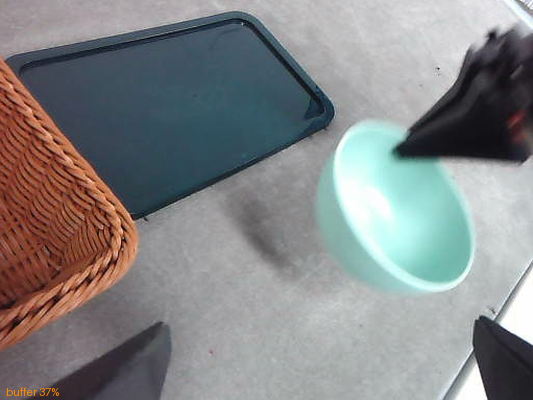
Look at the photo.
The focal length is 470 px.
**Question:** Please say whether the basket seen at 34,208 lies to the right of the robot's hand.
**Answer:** No

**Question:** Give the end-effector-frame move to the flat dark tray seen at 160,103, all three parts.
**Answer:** The displacement from the fingertips to the flat dark tray seen at 160,103 in the end-effector frame is 0.142 metres to the left, 0.020 metres up and 0.315 metres forward.

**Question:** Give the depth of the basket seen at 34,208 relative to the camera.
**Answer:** The image puts the basket seen at 34,208 at a depth of 0.297 metres.

